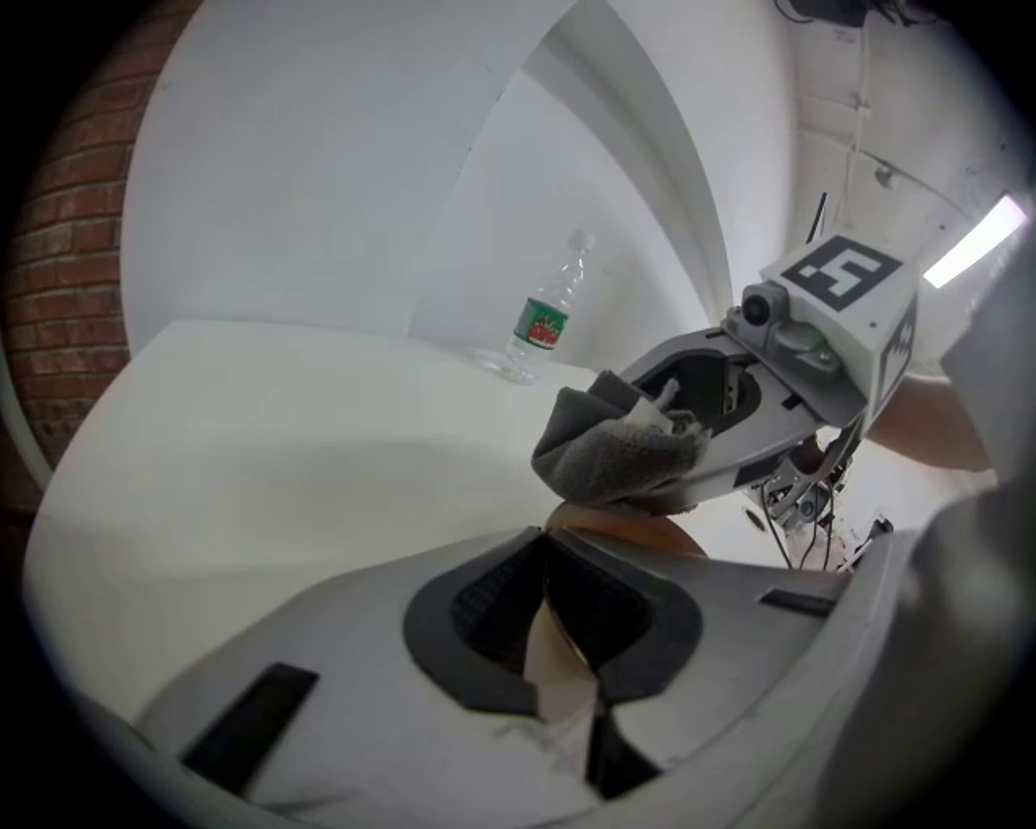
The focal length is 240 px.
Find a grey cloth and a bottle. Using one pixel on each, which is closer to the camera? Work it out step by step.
Grey cloth: pixel (594, 459), depth ≈ 9.5 cm
Bottle: pixel (544, 314), depth ≈ 30.5 cm
Compare the depths: 9.5 < 30.5
Closer: grey cloth
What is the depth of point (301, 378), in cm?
17.1
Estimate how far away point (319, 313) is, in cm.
23.6
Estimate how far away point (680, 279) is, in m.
0.99
